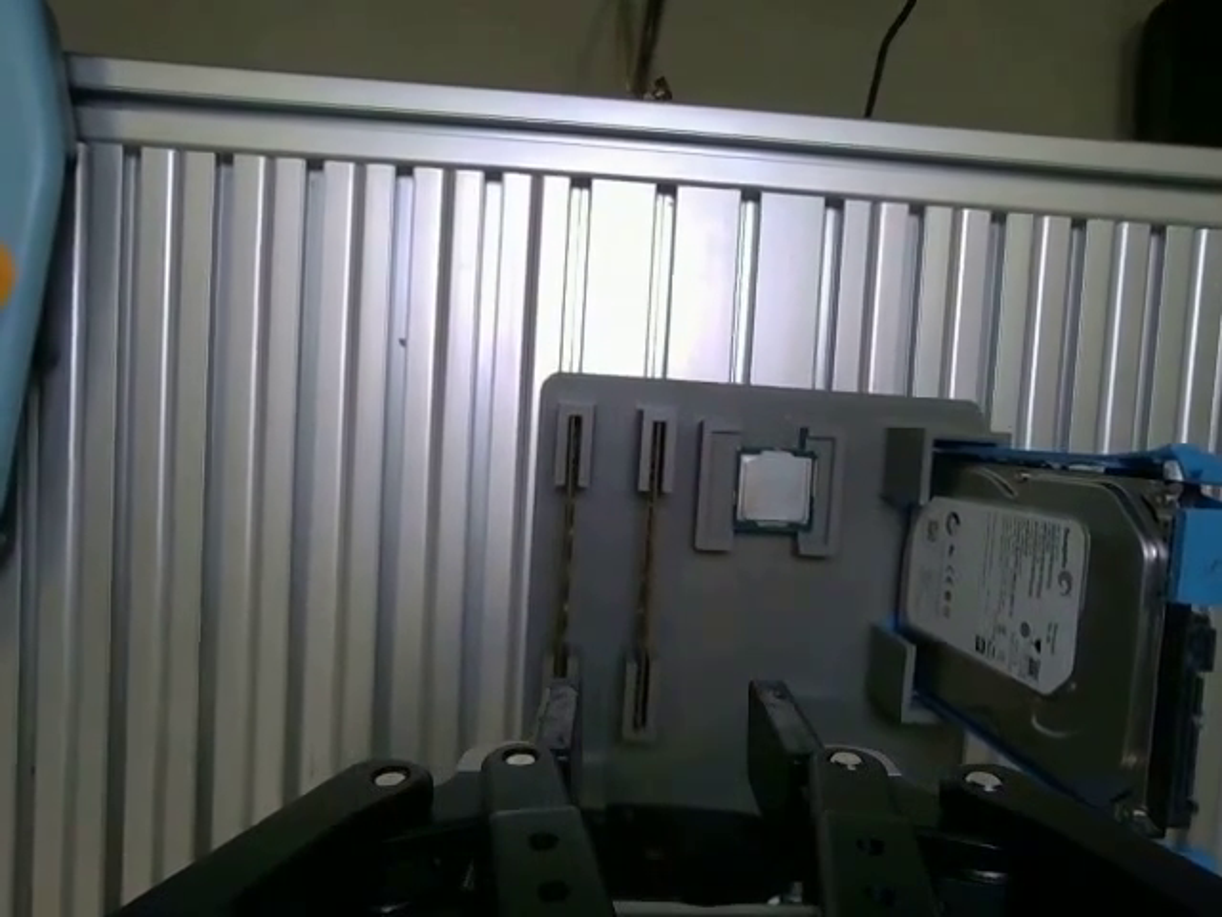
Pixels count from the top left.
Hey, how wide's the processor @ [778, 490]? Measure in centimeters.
3.3 centimeters
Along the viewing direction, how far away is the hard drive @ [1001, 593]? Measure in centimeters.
27.0 centimeters
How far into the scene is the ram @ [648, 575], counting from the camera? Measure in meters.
0.340 meters
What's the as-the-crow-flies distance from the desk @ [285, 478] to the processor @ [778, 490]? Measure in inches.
8.7 inches
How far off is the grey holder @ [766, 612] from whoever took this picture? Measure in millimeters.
347 millimeters
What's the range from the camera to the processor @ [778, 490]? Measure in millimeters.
334 millimeters
